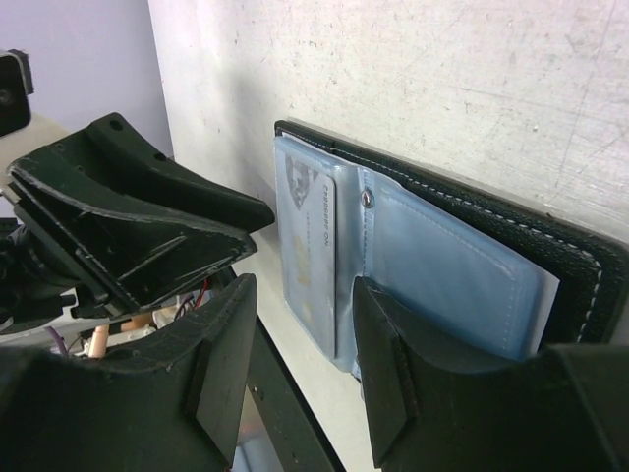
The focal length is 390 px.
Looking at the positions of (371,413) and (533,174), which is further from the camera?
(371,413)

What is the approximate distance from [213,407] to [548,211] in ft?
0.270

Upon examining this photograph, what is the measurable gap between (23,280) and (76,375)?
0.283m

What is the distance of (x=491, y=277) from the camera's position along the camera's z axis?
0.282 ft

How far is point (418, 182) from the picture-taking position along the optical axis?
4.32 inches

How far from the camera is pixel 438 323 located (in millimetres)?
107

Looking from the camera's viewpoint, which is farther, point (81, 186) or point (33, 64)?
point (33, 64)

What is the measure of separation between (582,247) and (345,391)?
15.3 cm

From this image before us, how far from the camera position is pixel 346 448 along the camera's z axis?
0.708 feet

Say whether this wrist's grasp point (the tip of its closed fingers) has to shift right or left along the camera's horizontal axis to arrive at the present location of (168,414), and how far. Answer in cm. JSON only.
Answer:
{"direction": "left", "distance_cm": 1.9}

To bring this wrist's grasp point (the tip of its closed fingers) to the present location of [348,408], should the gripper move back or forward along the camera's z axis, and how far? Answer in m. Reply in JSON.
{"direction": "forward", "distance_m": 0.050}

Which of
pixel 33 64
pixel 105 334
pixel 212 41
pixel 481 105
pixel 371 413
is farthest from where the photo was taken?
pixel 105 334

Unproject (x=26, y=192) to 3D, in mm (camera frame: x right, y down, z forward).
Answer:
(-145, -21, 194)

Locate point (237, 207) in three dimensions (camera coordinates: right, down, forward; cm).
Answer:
(-4.3, -1.5, 22.1)

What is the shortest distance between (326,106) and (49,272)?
0.212 m

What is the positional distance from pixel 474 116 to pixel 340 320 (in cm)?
9.9

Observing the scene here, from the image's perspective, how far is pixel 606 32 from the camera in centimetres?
6.3

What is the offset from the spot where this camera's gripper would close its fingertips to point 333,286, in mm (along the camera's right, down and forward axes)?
(11, 2, 7)

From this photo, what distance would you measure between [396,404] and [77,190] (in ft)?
0.617

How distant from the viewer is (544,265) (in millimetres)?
79

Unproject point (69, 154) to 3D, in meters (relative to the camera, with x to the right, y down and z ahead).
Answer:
(-0.138, -0.045, 0.217)

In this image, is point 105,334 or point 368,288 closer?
point 368,288

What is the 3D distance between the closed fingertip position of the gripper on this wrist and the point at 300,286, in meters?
0.041

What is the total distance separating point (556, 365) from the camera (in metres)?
0.035

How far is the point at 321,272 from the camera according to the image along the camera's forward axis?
0.163 metres

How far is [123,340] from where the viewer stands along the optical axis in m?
0.904

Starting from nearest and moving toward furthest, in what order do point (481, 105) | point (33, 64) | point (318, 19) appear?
point (481, 105) → point (318, 19) → point (33, 64)
